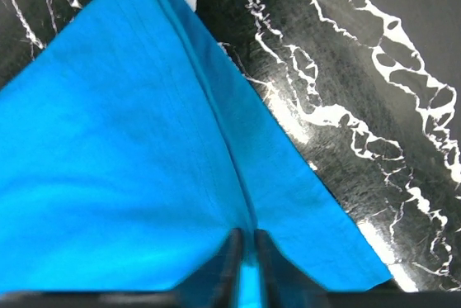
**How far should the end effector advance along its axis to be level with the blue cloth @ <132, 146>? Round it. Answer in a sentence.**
The forward distance from the fingertips along the gripper's axis to the blue cloth @ <132, 146> is 0.08 metres.

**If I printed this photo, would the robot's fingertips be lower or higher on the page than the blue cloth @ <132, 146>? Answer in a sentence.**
The robot's fingertips are lower in the photo.

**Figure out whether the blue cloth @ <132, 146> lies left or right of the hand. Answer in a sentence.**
In this image, the blue cloth @ <132, 146> sits on the gripper's left.

